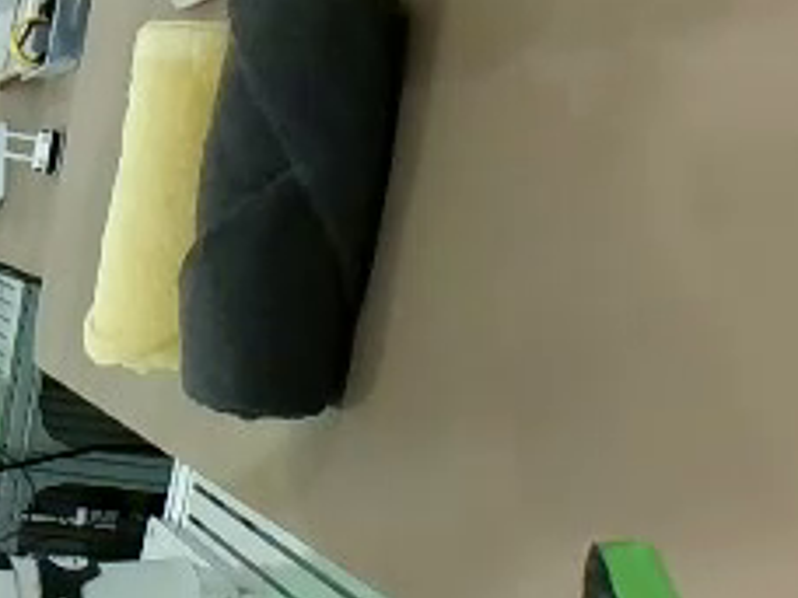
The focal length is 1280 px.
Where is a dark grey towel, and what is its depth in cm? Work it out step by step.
Pixel: (299, 138)
Endpoints: (203, 167), (382, 195)
Size in pixels = √((382 - 203)² + (195 - 167)²) = 181 px
True size ≈ 8.4 cm
Depth = focal length · true size / size in pixels = 1280 · 8.4 / 181 = 59.4 cm
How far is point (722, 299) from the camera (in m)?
0.38
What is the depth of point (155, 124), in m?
0.75
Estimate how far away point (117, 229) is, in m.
0.75
